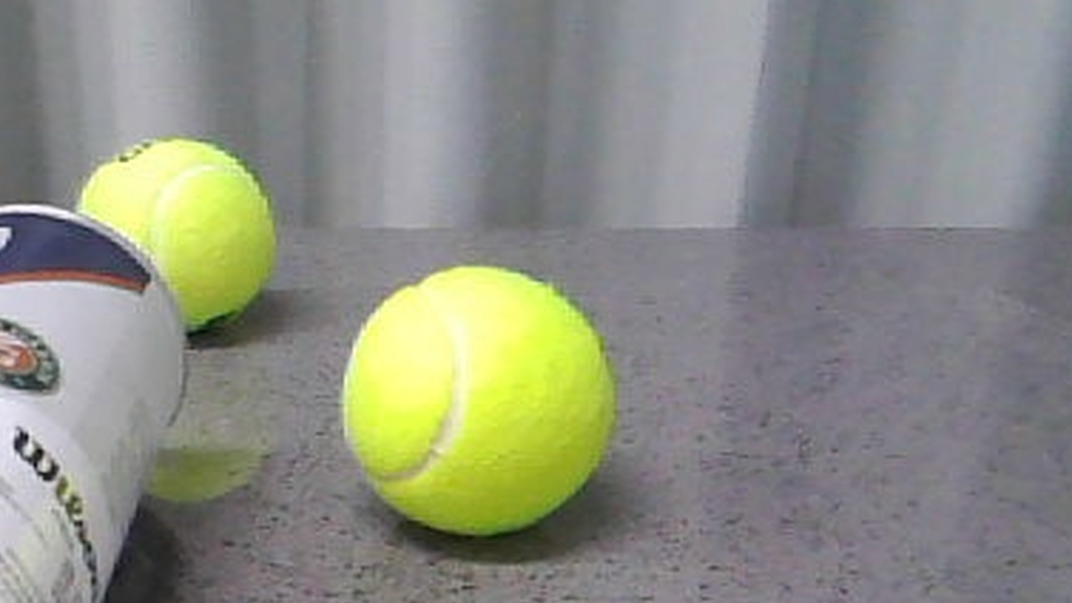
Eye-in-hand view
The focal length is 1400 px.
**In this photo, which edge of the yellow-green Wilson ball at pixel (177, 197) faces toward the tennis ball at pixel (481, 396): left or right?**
right

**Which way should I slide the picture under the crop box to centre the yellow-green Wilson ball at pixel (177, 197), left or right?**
right

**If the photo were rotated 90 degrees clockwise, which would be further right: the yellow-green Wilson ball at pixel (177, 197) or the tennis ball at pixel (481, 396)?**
the yellow-green Wilson ball

